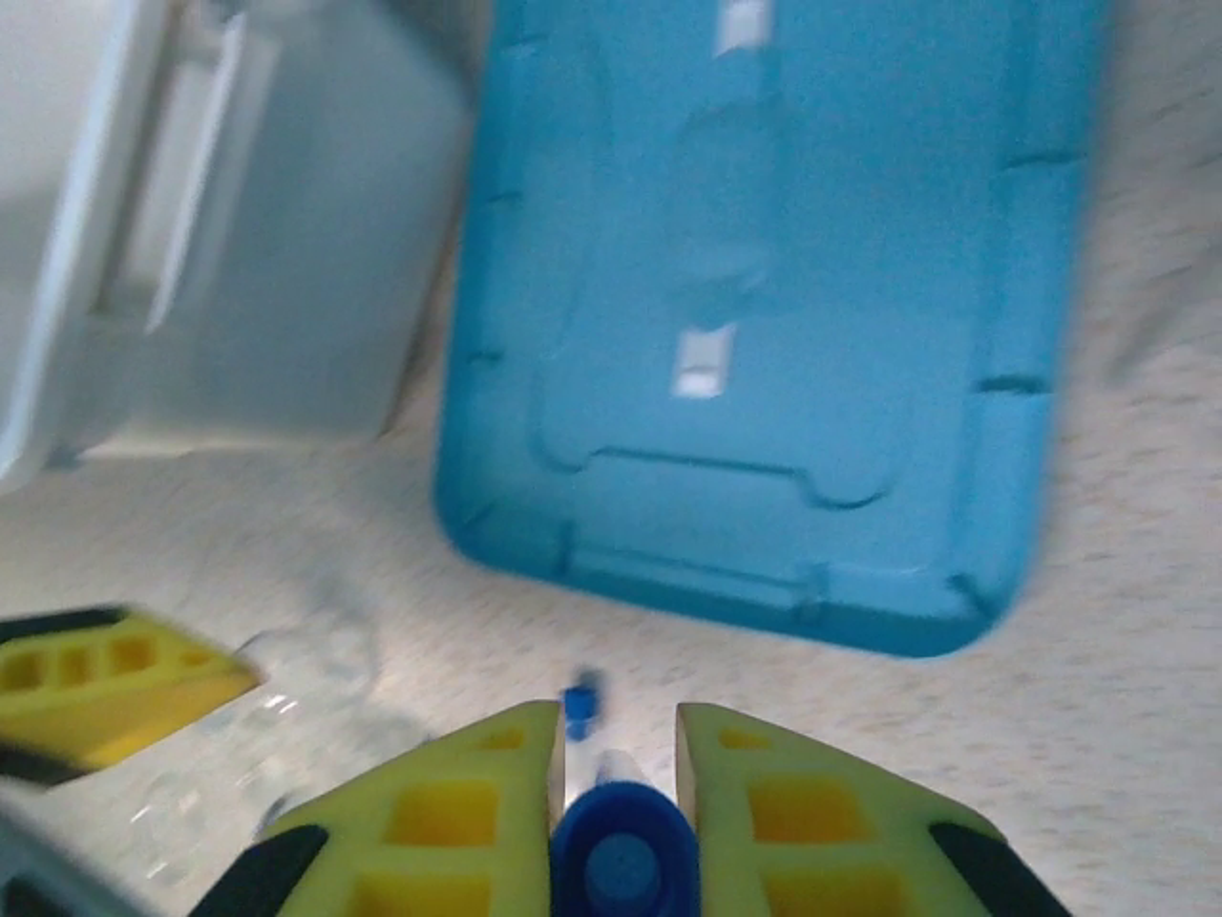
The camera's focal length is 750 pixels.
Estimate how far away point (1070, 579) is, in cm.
23.9
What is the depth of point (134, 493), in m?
0.492
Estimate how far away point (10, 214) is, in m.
0.436
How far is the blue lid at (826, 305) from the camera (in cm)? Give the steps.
True span: about 24.7 cm
Edge pixels: (463, 262), (1060, 334)
Span in the image = sqrt((1060 - 463)^2 + (334 - 262)^2) = 601 px
Distance from the camera = focal length * true span / span in the image = 750 * 24.7 / 601 = 30.8 cm
